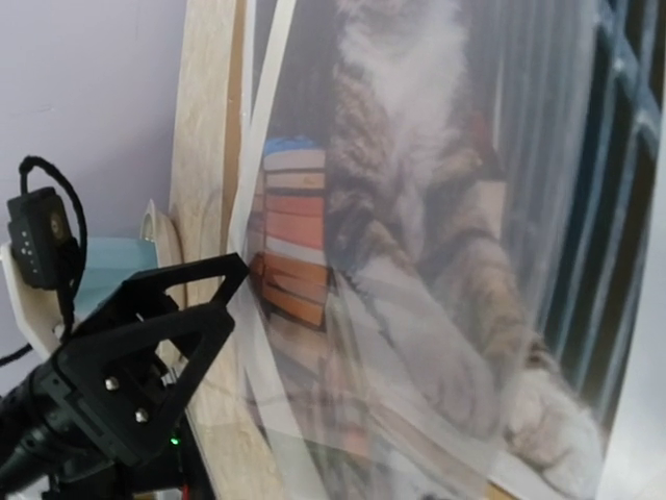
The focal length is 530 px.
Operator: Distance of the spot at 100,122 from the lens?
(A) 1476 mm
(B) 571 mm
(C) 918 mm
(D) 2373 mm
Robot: (B) 571 mm
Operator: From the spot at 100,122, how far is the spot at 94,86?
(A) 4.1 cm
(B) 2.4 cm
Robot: (A) 4.1 cm
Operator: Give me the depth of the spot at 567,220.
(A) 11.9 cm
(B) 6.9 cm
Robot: (A) 11.9 cm
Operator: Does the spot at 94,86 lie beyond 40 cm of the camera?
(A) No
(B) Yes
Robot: (B) Yes
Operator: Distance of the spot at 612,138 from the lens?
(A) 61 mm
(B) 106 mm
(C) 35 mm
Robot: (B) 106 mm
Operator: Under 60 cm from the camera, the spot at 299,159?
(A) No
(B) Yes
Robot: (B) Yes
